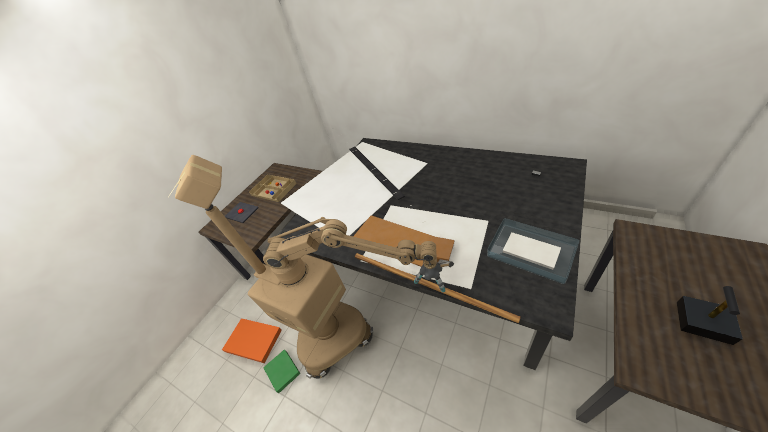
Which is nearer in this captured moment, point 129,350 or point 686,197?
point 129,350

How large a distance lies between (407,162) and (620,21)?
1.529m

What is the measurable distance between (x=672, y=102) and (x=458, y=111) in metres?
1.401

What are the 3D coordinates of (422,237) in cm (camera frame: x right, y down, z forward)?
(22.8, 12.8, 177.0)

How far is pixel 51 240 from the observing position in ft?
5.456

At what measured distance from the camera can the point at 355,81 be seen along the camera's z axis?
9.393 ft

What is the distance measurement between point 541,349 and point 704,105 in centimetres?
183.3

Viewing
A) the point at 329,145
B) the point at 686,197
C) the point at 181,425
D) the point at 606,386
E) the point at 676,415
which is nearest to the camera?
the point at 606,386

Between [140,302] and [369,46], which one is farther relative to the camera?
[369,46]

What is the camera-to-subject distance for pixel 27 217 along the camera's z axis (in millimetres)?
1567

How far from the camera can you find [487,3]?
1983mm

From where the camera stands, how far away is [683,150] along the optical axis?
2077 mm

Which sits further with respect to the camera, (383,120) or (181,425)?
(383,120)

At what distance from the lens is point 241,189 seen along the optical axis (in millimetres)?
2669

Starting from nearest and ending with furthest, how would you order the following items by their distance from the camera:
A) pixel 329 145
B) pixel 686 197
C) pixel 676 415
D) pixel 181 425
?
pixel 676 415
pixel 181 425
pixel 686 197
pixel 329 145

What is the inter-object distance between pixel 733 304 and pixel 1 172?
323.1 centimetres

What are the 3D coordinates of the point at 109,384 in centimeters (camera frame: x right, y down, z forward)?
(-188.8, 115.9, 205.3)

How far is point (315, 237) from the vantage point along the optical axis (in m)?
1.382

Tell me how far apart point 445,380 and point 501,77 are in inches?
86.11

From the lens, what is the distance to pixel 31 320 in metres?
1.655

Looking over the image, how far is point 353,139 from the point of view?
3.421 m

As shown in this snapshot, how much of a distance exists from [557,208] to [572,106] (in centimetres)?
95.0

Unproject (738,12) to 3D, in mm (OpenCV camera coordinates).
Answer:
(1834, -1053, 1544)
